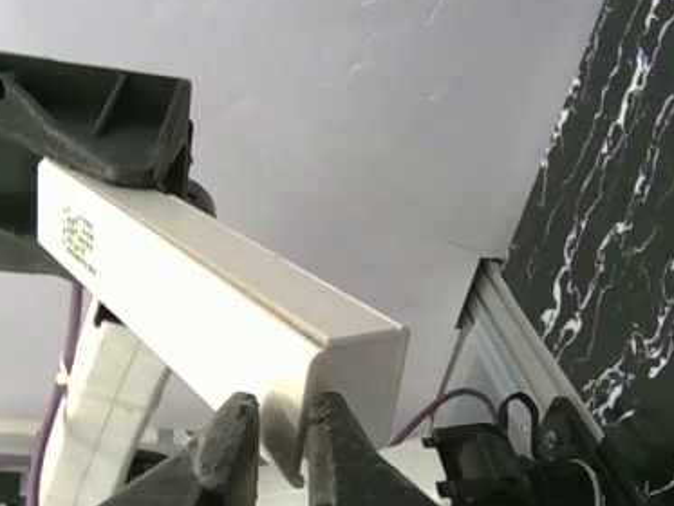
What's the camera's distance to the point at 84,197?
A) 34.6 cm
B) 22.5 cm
B
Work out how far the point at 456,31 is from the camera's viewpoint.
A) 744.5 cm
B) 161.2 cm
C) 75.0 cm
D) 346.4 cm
C
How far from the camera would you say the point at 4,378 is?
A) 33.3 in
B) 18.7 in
A
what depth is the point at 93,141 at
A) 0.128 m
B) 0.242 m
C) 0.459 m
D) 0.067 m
B
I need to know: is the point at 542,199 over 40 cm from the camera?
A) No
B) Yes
B
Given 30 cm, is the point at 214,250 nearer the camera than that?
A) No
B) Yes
B
